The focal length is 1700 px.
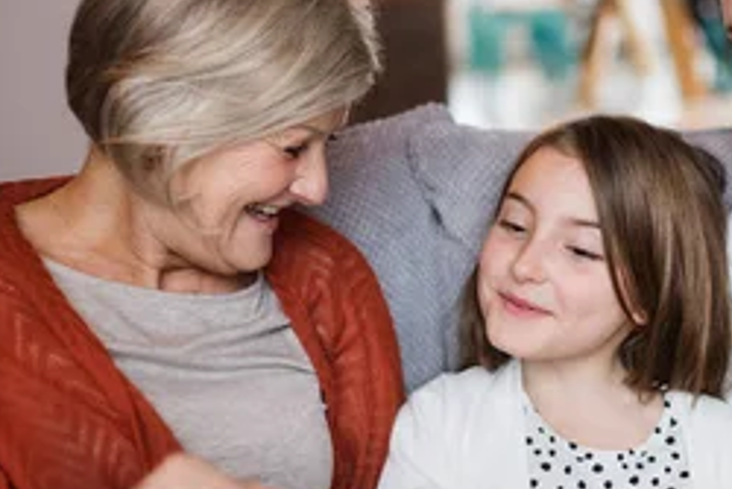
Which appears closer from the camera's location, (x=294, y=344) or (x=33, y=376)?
(x=33, y=376)

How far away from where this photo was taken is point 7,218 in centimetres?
154

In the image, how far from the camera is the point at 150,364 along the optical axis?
1.56m

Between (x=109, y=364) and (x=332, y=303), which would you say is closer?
(x=109, y=364)

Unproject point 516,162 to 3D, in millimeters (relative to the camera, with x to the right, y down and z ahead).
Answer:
(160, -87, 1810)

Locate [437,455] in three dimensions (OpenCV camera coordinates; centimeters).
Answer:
(7, 20, 166)

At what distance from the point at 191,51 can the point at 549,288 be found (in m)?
0.43

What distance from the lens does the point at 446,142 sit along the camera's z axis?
1.90 metres

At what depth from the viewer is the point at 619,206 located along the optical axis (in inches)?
65.1

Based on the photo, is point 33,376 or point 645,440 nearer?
point 33,376

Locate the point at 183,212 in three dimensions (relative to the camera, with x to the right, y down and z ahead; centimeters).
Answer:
(-16, -3, 152)

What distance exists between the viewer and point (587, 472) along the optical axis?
1643 mm

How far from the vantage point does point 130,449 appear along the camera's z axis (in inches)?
56.3

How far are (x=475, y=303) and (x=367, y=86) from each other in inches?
13.9

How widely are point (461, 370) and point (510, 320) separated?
175 millimetres

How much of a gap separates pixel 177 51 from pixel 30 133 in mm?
3679

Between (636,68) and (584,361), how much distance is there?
886 cm

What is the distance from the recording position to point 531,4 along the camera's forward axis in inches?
467

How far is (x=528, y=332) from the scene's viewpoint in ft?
5.37

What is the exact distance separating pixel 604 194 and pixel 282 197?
1.09ft

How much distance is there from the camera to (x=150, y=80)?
1.45 metres
